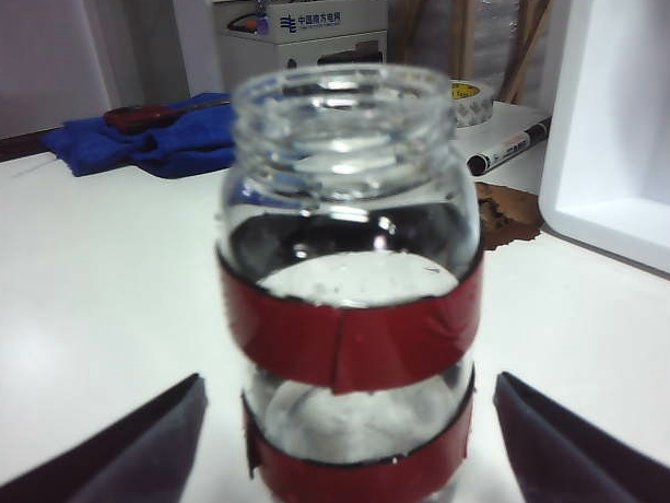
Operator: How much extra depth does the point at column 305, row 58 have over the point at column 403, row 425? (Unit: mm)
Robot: 1639 mm
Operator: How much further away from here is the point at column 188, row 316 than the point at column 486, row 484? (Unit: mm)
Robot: 89 mm
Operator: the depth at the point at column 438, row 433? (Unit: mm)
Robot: 121 mm
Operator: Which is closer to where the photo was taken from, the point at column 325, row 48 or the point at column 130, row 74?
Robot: The point at column 325, row 48
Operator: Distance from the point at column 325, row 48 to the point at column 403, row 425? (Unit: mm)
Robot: 1856 mm
